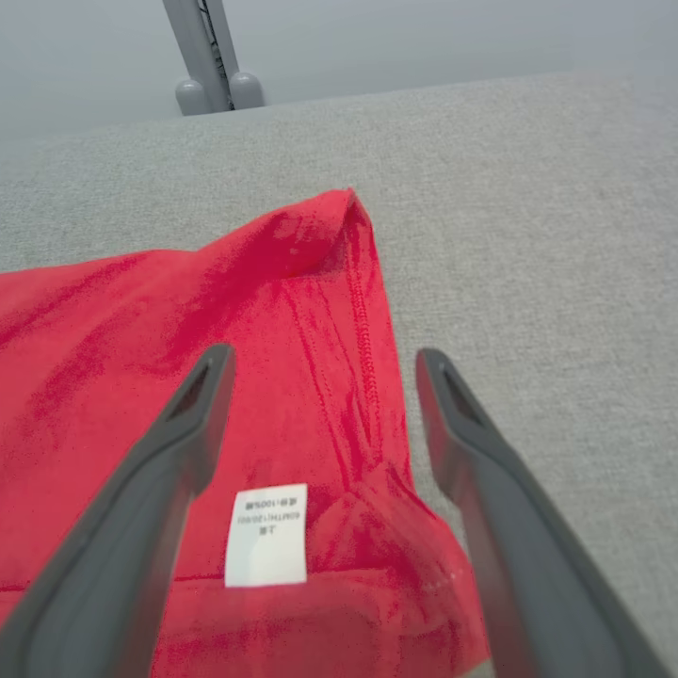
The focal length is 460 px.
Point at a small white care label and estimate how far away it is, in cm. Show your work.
Position in the image: (267, 544)
Endpoints: (229, 535), (304, 536)
Apparent span = sqrt((304 - 229)^2 + (536 - 535)^2) = 75 px
Physical span ≈ 2.5 cm
Depth = focal length * physical span / apparent span = 460 * 2.5 / 75 = 15.3 cm
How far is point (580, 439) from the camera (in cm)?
18.2
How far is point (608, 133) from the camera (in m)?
0.28
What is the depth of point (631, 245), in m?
0.23
